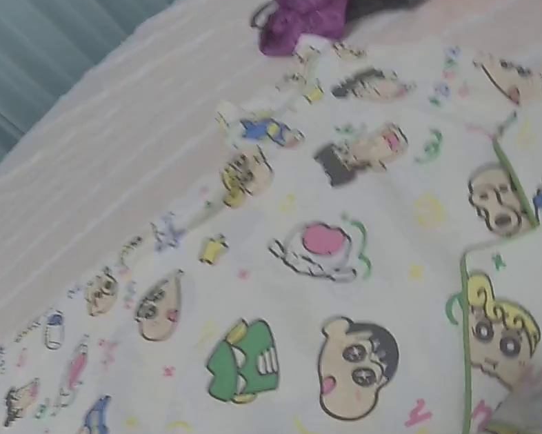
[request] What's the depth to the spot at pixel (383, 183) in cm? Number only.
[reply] 21.1
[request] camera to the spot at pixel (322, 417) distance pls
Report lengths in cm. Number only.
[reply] 14.2
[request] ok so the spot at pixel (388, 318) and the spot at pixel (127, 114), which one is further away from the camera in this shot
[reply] spot at pixel (127, 114)
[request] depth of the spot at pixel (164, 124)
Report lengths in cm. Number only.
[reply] 43.2
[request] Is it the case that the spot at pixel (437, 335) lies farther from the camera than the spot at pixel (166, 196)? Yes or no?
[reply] No
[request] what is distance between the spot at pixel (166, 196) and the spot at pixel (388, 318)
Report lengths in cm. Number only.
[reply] 23.0
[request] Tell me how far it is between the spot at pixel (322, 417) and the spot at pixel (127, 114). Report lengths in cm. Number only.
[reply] 52.7
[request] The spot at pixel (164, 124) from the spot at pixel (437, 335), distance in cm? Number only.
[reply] 38.7
